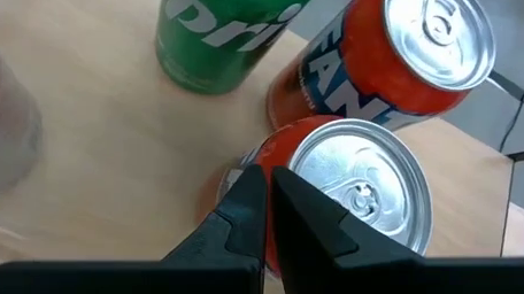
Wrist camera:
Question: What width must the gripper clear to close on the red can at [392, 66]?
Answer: Around 5.9 centimetres

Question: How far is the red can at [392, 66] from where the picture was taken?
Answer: Around 14.5 centimetres

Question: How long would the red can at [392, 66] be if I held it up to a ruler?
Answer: Around 12.2 centimetres

